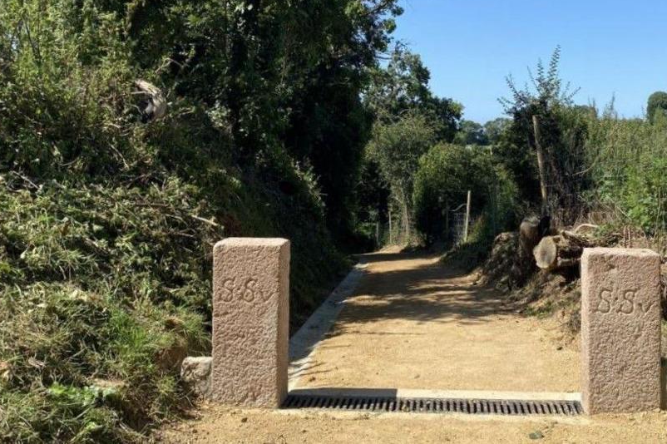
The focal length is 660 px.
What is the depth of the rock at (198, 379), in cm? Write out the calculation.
Opposite edges: (201, 356), (201, 398)
True span ≈ 29.6 cm
Span in the image = 398 - 356 = 42 px
Depth = focal length · true span / span in the image = 660 · 29.6 / 42 = 465.1 cm
